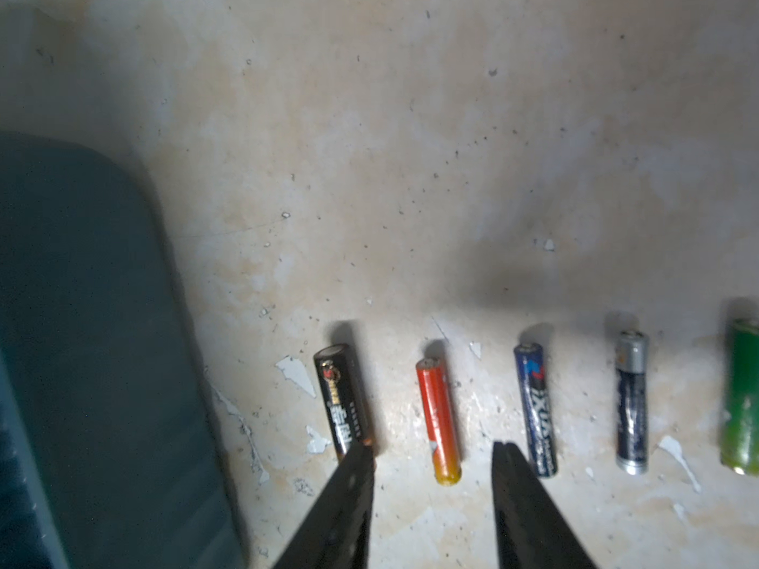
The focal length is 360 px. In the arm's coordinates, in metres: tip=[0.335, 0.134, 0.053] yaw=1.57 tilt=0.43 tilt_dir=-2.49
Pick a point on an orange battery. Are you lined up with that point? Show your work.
Orange battery: pixel (428, 367)
Spot straight below the gripper: (461, 388)
Error right in the image ≈ -0.011 m
Error up in the image ≈ 0.011 m
Image right, in the arm's axes = (cos(yaw), sin(yaw)) = (cos(1.57), sin(1.57)) = (0.001, 1.000)
Image up, in the arm's axes = (-sin(yaw), cos(yaw)) = (-1.000, 0.001)
Move = error right × image right + error up × image up = -0.011 × (0.001, 1.000) + 0.011 × (-1.000, 0.001) = (-0.011, -0.011) m
Goal = tip + move = (0.335, 0.134) + (-0.011, -0.011) = (0.324, 0.123) m
Distance to move = √((-0.011)² + (-0.011)²) = 0.016 m
Lined up (within 0.02 m)? 0.016 < 0.02, so yes
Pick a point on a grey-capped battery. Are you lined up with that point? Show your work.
Grey-capped battery: pixel (630, 347)
Spot straight below the gripper: (461, 388)
Error right in the image ≈ 0.052 m
Error up in the image ≈ 0.024 m
Image right, in the arm's axes = (cos(yaw), sin(yaw)) = (cos(1.57), sin(1.57)) = (0.001, 1.000)
Image up, in the arm's axes = (-sin(yaw), cos(yaw)) = (-1.000, 0.001)
Move = error right × image right + error up × image up = 0.052 × (0.001, 1.000) + 0.024 × (-1.000, 0.001) = (-0.024, 0.052) m
Goal = tip + move = (0.335, 0.134) + (-0.024, 0.052) = (0.311, 0.186) m
Distance to move = √((-0.024)² + 0.052²) = 0.057 m
Lined up (within 0.02 m)? 0.057 ≥ 0.02, so no
